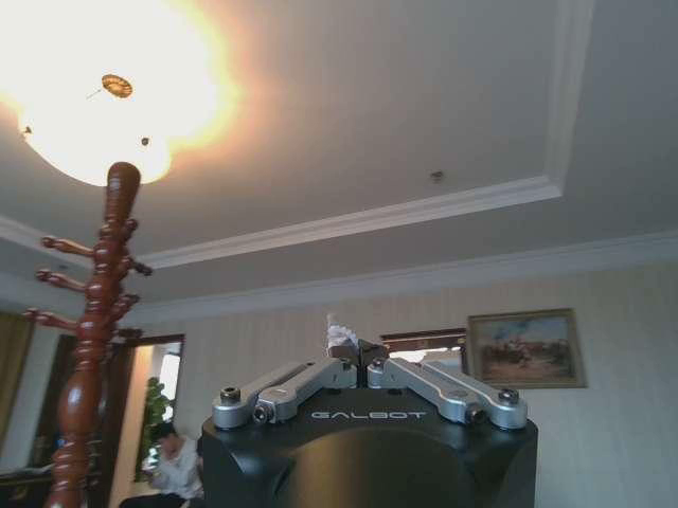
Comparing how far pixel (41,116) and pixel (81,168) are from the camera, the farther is pixel (81,168).
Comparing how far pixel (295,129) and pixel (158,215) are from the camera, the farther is pixel (158,215).
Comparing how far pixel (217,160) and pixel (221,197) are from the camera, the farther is pixel (221,197).
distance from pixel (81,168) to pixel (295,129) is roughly 1.08 m
